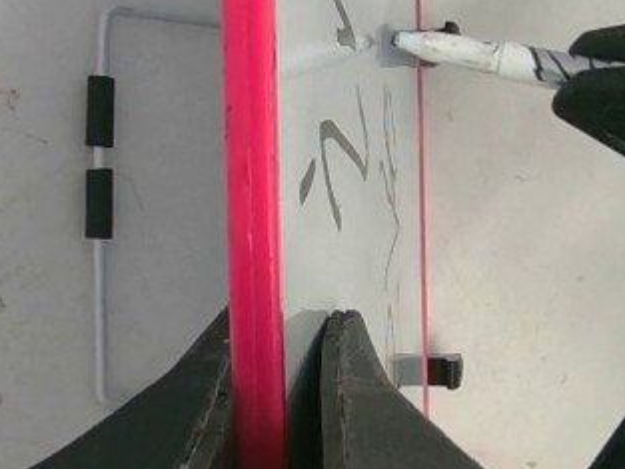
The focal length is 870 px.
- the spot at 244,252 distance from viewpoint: 10.0 centimetres.
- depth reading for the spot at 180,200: 34.6 centimetres.
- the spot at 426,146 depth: 41.9 centimetres.
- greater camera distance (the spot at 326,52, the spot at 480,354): The spot at 480,354.
